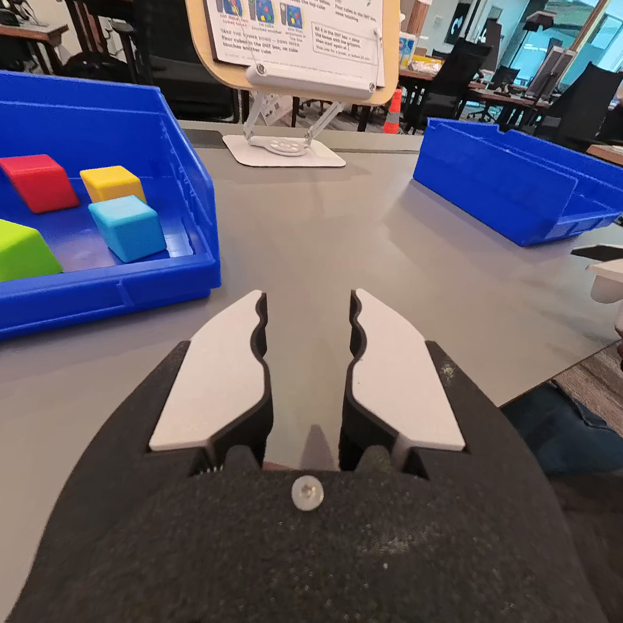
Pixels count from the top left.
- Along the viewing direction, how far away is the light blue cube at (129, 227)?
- Approx. 22.7 cm.
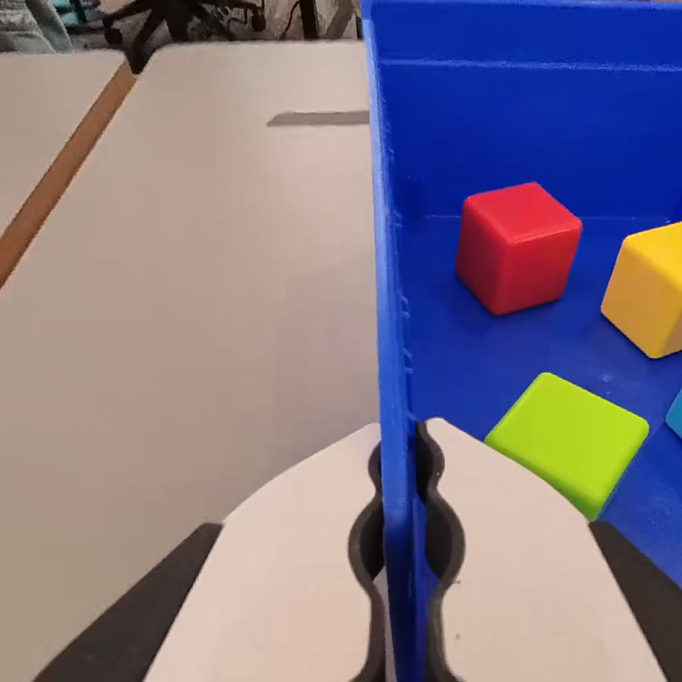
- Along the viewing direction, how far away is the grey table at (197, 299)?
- Approx. 34.4 cm.
